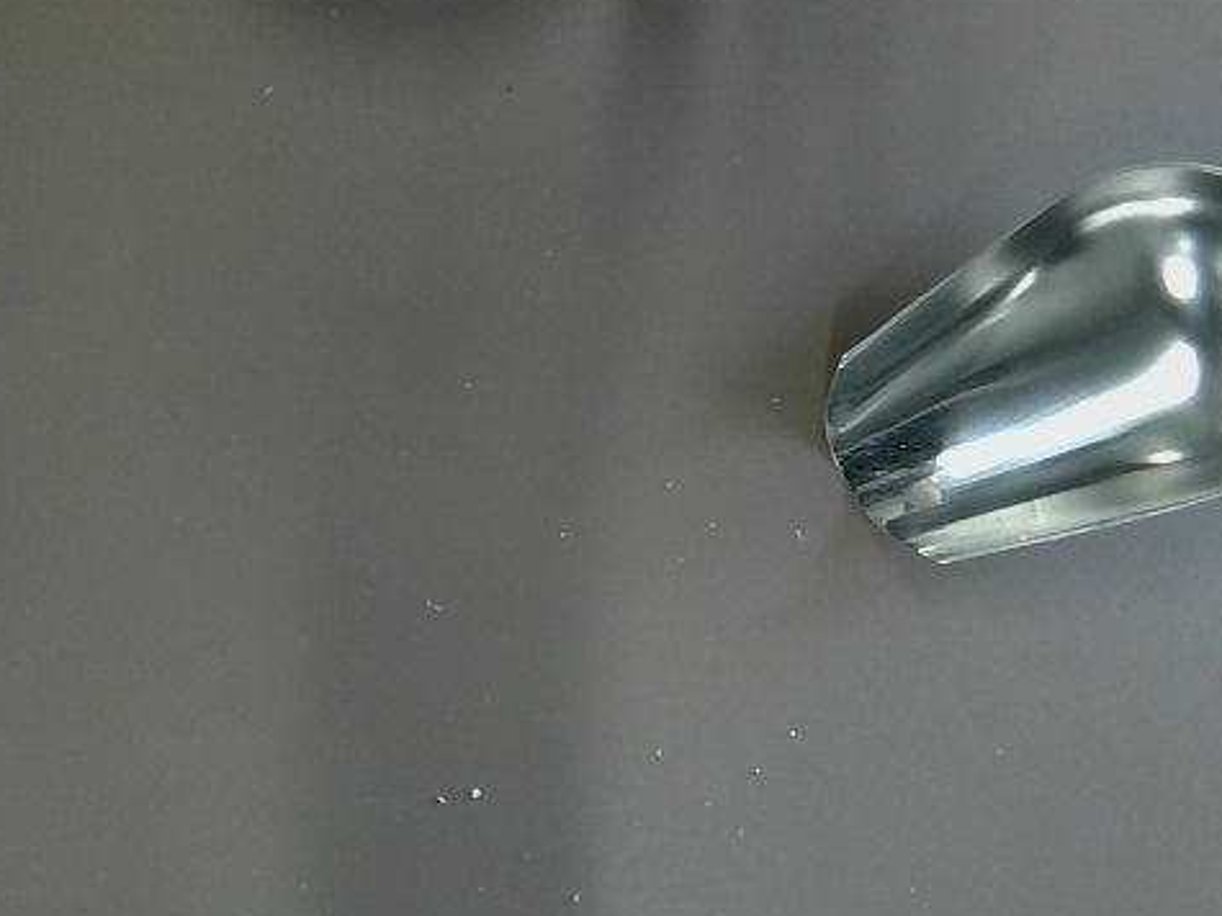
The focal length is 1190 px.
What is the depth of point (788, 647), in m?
0.377
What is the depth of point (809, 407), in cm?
37.8
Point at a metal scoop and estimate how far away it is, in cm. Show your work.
Position in the image: (1122, 361)
Edges: (1122, 171), (1214, 495)
Size in pixels = sqrt((1214 - 1122)^2 + (495 - 171)^2) = 337 px
Actual size: about 9.8 cm
Depth = focal length * actual size / size in pixels = 1190 * 9.8 / 337 = 34.6 cm
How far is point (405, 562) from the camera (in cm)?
38.0
